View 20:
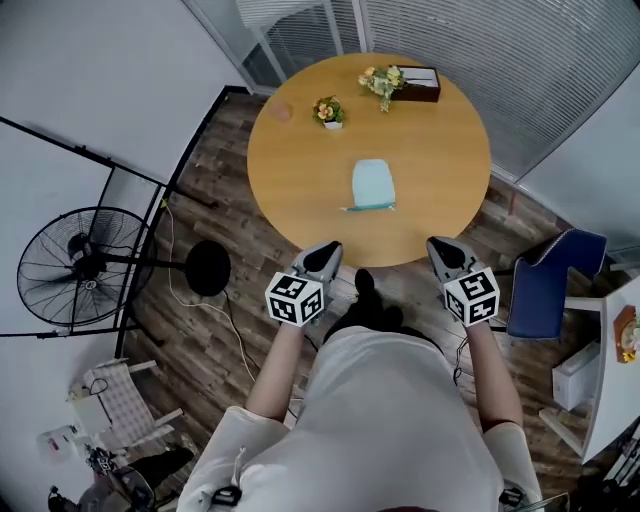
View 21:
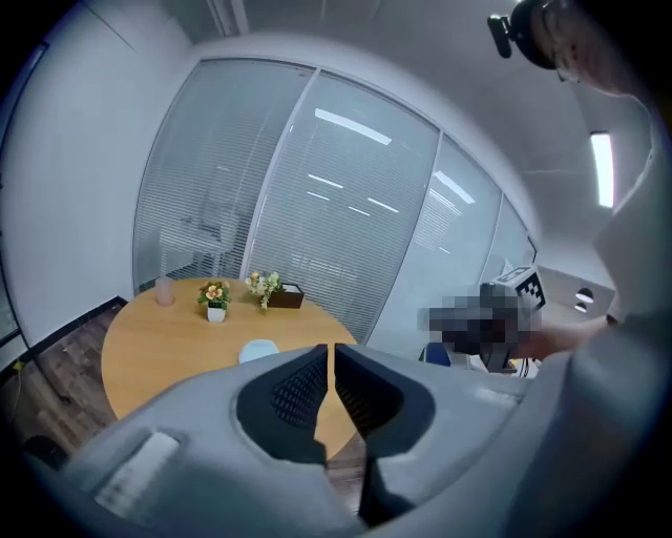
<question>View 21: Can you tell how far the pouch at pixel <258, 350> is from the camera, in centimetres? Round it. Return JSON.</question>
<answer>{"estimate_cm": 44}</answer>
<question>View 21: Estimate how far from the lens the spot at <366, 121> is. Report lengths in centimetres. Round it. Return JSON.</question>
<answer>{"estimate_cm": 92}</answer>
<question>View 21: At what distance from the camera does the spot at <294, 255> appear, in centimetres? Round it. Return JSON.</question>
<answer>{"estimate_cm": 107}</answer>
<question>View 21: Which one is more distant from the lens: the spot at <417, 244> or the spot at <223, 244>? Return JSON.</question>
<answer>{"estimate": "spot at <417, 244>"}</answer>
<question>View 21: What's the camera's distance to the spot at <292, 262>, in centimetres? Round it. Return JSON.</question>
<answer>{"estimate_cm": 108}</answer>
